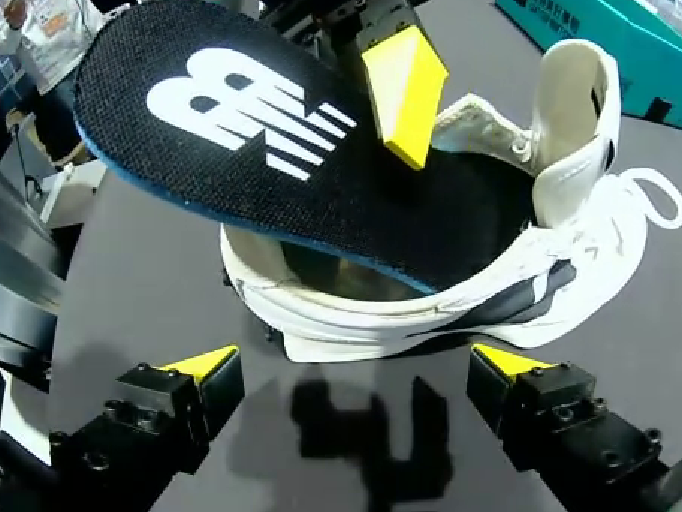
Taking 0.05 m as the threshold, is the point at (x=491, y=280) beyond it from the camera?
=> Yep
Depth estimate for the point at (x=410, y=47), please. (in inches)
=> Roughly 3.1 in from the viewpoint.
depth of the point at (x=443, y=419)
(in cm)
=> I'd say 17.1 cm.
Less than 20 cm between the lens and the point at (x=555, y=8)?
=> Nope
